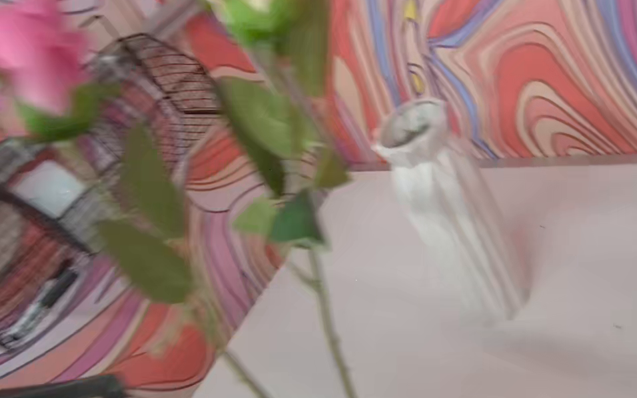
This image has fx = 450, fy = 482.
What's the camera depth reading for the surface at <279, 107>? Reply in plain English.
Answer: The surface at <279, 107> lies at roughly 231 mm from the camera.
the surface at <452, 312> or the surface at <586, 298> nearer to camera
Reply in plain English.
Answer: The nearer to the camera, of the surface at <452, 312> and the surface at <586, 298>, is the surface at <586, 298>.
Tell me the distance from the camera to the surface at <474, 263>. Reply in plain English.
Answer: The surface at <474, 263> lies at roughly 417 mm from the camera.
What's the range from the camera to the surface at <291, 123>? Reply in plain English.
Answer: The surface at <291, 123> has a depth from the camera of 230 mm.
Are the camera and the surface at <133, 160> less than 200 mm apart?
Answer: No.
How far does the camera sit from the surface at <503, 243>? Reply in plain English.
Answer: The surface at <503, 243> sits 424 mm from the camera.
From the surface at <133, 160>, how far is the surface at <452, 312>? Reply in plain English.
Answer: The distance separating the surface at <133, 160> and the surface at <452, 312> is roughly 405 mm.
